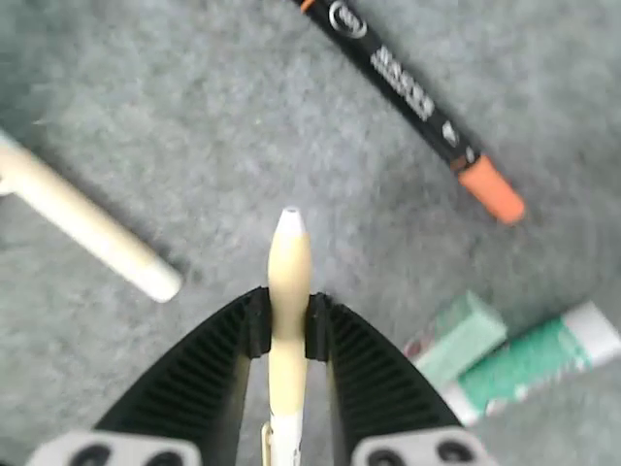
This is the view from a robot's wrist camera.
Q1. The orange cap at 493,190 width? Tell me briefly.
A1. Around 1.0 centimeters across.

Q2. Could you work out the distance between the green eraser at 456,340 and the orange cap at 493,190? Tell me briefly.
A2. 5.9 centimeters or so.

Q3. I'd like the distance from the camera to the cream pen at 288,272. Answer in a sentence.
A3. I'd estimate 11.7 centimeters.

Q4. Work out how far the green eraser at 456,340 is from the camera's viewpoint. Tell me briefly.
A4. Depth: 16.8 centimeters.

